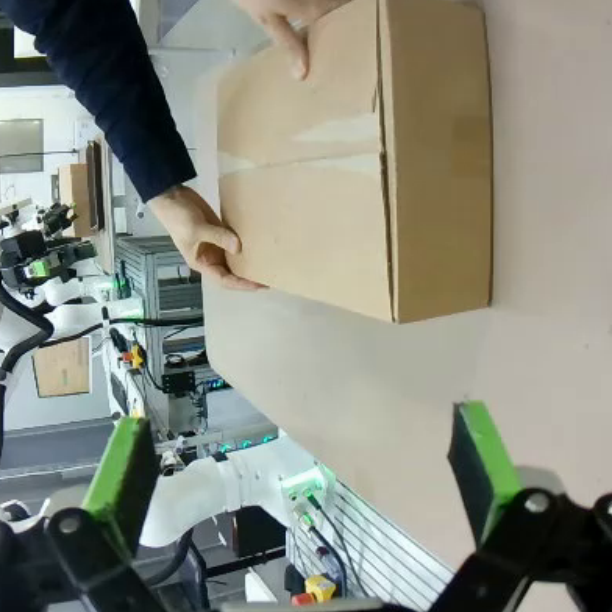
### Test: the box width greater than 10 centimetres? Return a boolean.
True

